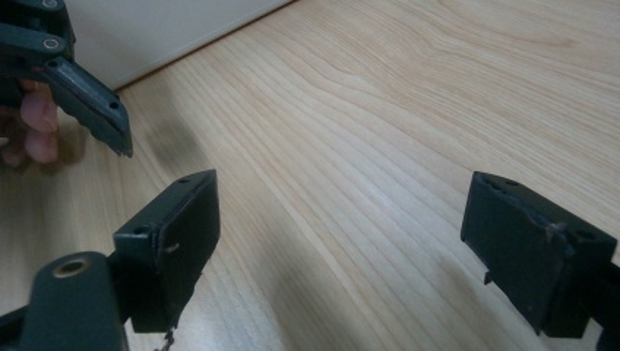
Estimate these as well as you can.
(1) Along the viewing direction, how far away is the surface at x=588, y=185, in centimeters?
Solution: The surface at x=588, y=185 is at a depth of 12.0 cm.
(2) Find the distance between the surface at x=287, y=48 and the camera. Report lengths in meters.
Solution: The camera sees the surface at x=287, y=48 at a depth of 0.210 m.
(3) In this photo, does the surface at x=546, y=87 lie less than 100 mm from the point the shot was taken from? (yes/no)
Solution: no
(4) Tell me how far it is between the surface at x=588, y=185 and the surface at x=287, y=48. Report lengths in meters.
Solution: The actual distance between the surface at x=588, y=185 and the surface at x=287, y=48 is close to 0.174 m.
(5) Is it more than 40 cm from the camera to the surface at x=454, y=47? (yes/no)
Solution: no
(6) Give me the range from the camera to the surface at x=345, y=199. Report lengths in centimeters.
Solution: From the viewpoint of this photo, the surface at x=345, y=199 is 13.5 cm away.
